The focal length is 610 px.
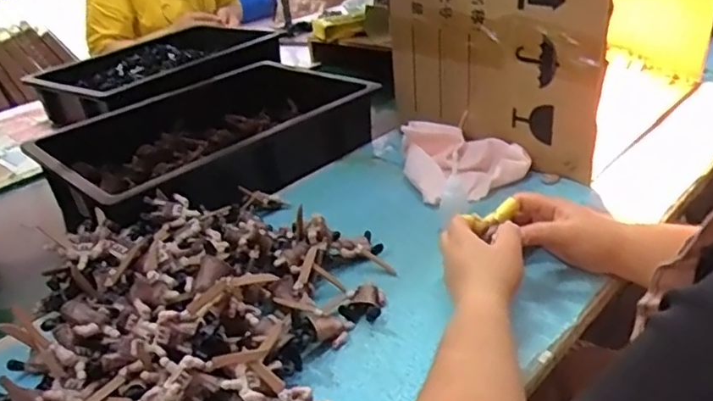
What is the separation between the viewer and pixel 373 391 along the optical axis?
516mm

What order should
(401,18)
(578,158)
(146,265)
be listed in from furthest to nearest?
(401,18) → (578,158) → (146,265)

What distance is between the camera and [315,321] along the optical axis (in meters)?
0.56

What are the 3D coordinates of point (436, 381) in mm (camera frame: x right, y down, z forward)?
(59, 133, 449)

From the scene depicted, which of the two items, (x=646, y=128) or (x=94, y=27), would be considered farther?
(x=94, y=27)

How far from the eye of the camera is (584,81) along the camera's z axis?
2.335 feet

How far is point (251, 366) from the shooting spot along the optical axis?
1.592 feet

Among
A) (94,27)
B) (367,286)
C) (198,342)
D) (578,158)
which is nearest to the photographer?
(198,342)

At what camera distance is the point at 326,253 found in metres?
0.65

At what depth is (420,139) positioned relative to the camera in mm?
841

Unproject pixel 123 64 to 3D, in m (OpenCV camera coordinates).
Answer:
(-0.477, -0.278, 1.255)

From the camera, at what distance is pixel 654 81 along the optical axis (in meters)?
1.01

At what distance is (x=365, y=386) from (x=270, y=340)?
0.09 metres

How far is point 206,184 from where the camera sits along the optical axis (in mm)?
757

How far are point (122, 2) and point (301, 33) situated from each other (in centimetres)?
42.6

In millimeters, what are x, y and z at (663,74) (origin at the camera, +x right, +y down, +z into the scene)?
(506, -208, 1016)

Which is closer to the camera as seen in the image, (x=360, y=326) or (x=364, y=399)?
(x=364, y=399)

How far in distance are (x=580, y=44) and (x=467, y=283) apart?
324mm

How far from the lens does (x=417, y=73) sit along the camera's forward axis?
87.9 cm

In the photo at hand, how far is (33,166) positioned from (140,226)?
23.72 inches

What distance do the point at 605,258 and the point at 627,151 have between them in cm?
30.8

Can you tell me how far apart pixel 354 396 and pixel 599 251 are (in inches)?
10.54

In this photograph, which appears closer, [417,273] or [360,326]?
[360,326]
